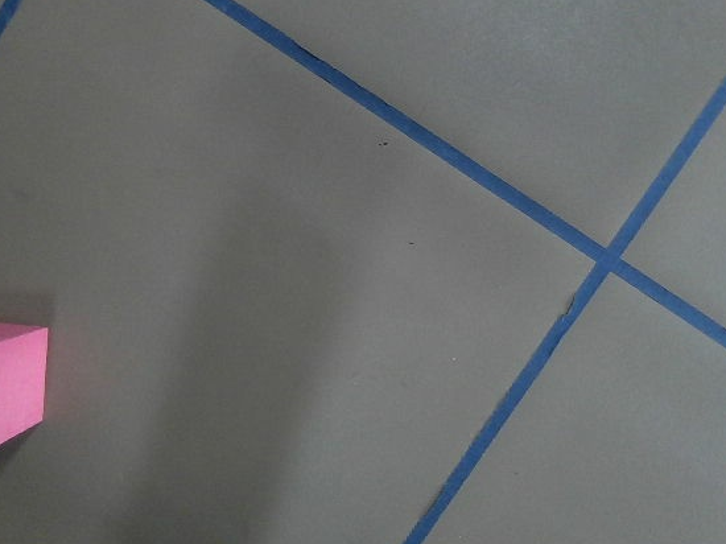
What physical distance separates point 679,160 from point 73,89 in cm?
38.2

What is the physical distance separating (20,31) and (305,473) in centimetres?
33.2

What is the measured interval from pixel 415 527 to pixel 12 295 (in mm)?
298

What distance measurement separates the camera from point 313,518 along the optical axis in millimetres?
400

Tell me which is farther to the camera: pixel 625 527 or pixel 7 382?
pixel 625 527

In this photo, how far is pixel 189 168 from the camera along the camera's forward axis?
38.7cm

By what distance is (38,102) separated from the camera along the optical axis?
1.275ft

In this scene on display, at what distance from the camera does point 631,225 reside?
14.88 inches

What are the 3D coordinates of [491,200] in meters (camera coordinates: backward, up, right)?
(-0.381, 0.045, 0.081)

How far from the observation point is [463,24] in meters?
0.374

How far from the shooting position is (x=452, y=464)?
393mm

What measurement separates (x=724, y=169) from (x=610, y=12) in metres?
0.121

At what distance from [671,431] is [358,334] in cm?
21.0

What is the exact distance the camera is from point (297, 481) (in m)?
0.398

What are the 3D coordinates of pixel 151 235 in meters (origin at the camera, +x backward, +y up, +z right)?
(-0.391, 0.023, -0.134)

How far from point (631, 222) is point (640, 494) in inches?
6.91

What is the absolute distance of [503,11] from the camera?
372mm

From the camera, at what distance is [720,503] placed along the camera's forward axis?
0.388 meters

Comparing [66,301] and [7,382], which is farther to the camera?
[66,301]

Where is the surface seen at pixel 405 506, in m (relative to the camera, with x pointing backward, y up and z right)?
(-0.396, -0.151, 0.028)
